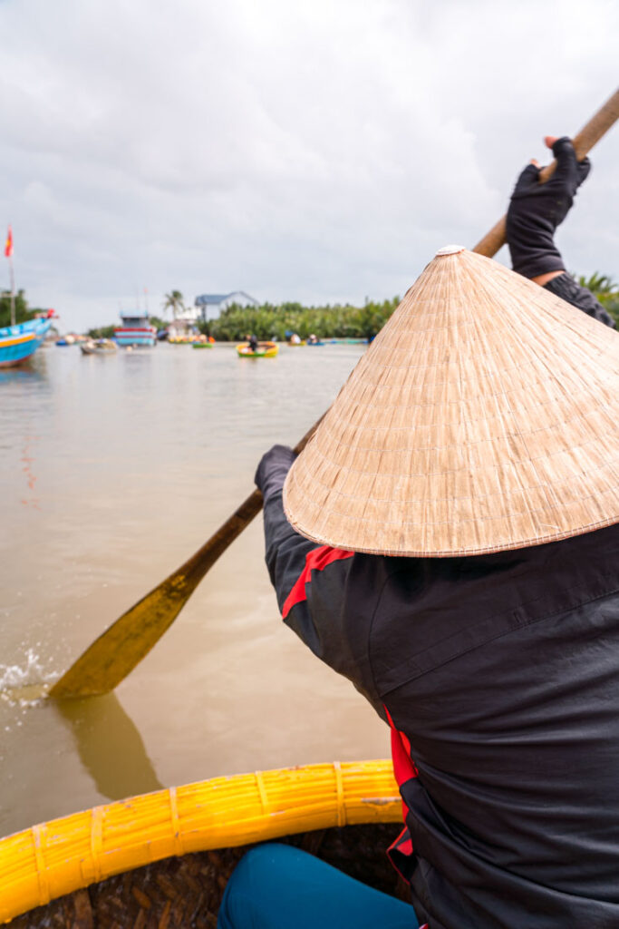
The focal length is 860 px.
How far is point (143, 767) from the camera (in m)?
1.979
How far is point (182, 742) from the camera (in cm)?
205.9
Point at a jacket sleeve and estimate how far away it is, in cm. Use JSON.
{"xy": [317, 585], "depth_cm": 97.1}
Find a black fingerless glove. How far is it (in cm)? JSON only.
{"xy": [542, 211], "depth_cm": 137.1}
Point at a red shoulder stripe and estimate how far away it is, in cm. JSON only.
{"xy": [311, 566], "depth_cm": 99.6}
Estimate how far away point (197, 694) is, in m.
2.255
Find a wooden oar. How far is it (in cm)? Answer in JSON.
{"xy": [152, 611], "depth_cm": 193.5}
